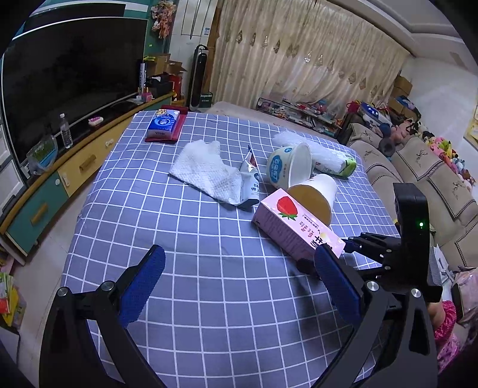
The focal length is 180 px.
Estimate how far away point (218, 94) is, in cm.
252.6
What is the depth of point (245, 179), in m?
0.274
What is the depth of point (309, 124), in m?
2.263
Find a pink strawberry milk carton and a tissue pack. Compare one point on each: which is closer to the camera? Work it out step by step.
Pink strawberry milk carton: pixel (287, 223), depth ≈ 20.8 cm
Tissue pack: pixel (161, 126), depth ≈ 32.5 cm
Comparison: 20.8 < 32.5
Closer: pink strawberry milk carton
